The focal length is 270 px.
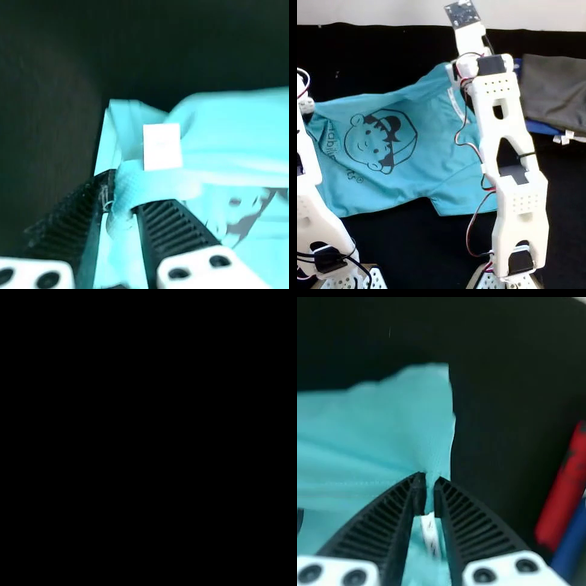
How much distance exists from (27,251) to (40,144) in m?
0.149

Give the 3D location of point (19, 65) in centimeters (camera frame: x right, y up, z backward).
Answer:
(-9.2, 5.8, -20.2)

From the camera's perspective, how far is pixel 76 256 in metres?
0.081

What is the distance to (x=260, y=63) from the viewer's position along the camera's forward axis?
0.601ft

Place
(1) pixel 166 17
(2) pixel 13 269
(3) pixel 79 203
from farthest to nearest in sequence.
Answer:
(1) pixel 166 17 > (3) pixel 79 203 > (2) pixel 13 269

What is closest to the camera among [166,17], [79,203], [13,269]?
[13,269]

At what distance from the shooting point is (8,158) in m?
0.221

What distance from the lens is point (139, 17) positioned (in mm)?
184

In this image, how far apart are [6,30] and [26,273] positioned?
0.184 metres

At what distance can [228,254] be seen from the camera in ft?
0.255

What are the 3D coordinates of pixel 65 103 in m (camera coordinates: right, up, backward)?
(-0.059, 0.030, -0.205)

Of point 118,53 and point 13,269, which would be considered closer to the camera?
point 13,269

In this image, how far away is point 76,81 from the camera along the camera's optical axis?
0.200m

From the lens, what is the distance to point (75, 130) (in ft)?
0.687

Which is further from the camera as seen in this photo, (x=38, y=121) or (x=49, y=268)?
(x=38, y=121)

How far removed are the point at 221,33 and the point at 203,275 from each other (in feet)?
0.517

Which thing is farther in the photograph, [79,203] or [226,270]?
[79,203]

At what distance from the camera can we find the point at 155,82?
194 millimetres

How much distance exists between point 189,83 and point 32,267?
0.507 ft

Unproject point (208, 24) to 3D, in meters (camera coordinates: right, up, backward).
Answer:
(0.042, 0.079, -0.180)

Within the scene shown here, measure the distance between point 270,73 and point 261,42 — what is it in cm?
2.1

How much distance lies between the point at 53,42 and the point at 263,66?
0.480ft

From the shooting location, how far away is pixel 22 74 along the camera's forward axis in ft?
0.666
